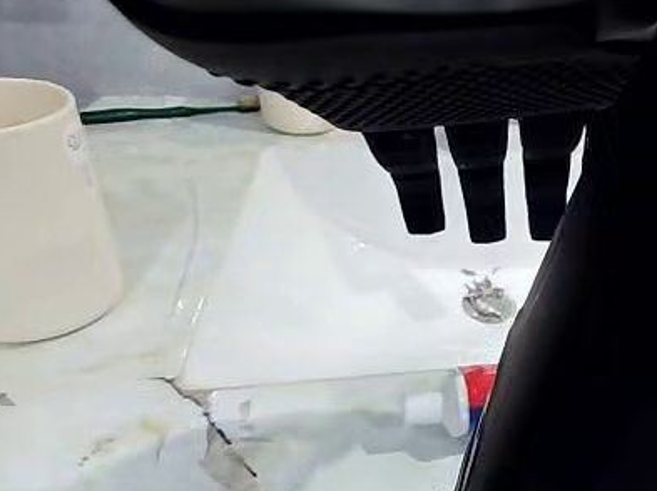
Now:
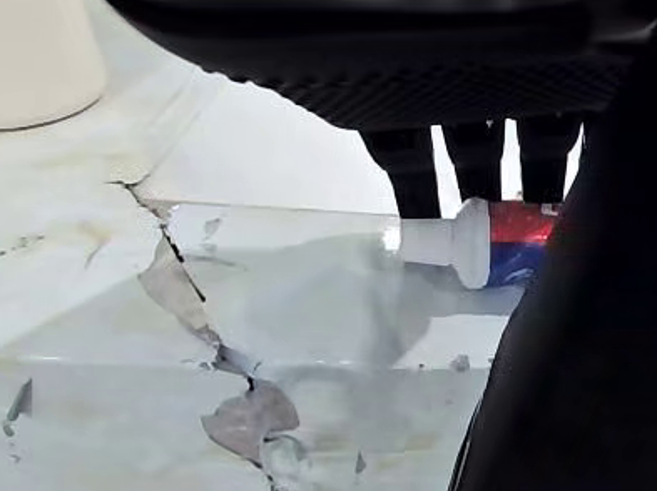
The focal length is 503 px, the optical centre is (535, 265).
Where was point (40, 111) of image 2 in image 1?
[69, 314]
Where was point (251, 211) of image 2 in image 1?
[274, 390]
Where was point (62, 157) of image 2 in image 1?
[105, 360]
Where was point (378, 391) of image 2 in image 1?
out of view
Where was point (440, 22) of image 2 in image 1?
on the gripper
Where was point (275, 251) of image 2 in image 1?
[300, 423]
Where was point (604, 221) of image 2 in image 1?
on the gripper
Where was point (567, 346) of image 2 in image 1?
on the gripper
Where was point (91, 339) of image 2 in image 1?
out of view
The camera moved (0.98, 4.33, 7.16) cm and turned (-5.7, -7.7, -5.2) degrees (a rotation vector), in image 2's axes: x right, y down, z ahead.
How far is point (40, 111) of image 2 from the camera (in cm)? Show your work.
Same point in image 1: (69, 314)
Lens distortion: small
Without the rotation = (69, 314) rotated by (5.7, 7.7, 5.2) degrees = (181, 226)
Disparity in x = 181 - 40 = 141 px
Pixels from centre = 181 - 535 = -354 px
Depth = (focal length × move right - pixels from centre × move ahead) / disparity = (503 × 0.98 - (-354) × 7.16) / 141 = (492.94 - (-2534.64)) / 141 = 3027.58 / 141 = 21.5 cm
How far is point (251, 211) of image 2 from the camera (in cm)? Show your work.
Same point in image 1: (274, 390)
Lens distortion: small
Without the rotation = (274, 390) rotated by (5.7, 7.7, 5.2) degrees = (351, 313)
Disparity in y = 313 - 211 = 102 px
Pixels from centre = 313 - 265 = 48 px
Depth = (focal length × move down - pixels from centre × move ahead) / disparity = (503 × 4.33 - 48 × 7.16) / 102 = (2177.99 - 343.68) / 102 = 1834.31 / 102 = 18.0 cm
